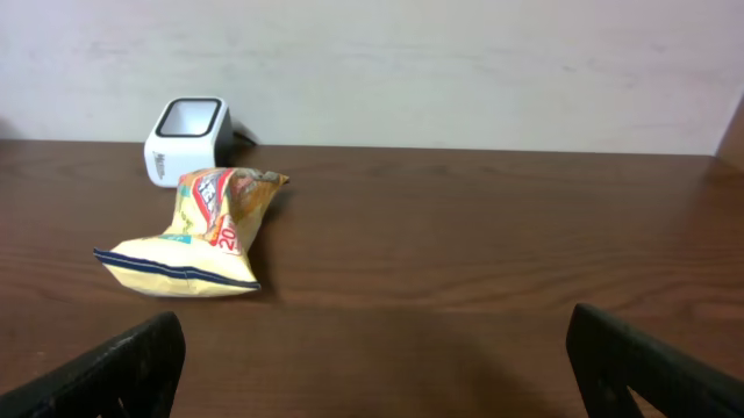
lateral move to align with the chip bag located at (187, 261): Left by 14.0 cm.
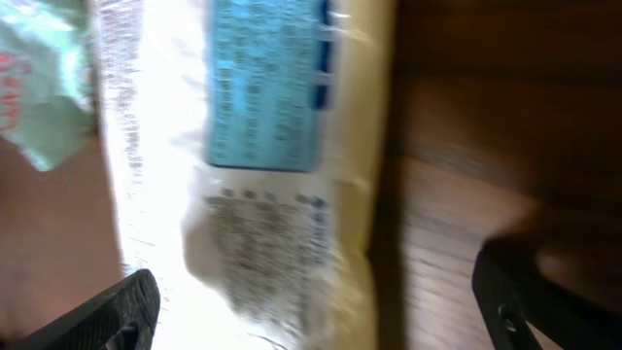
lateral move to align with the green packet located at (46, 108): Left by 14.7 cm.
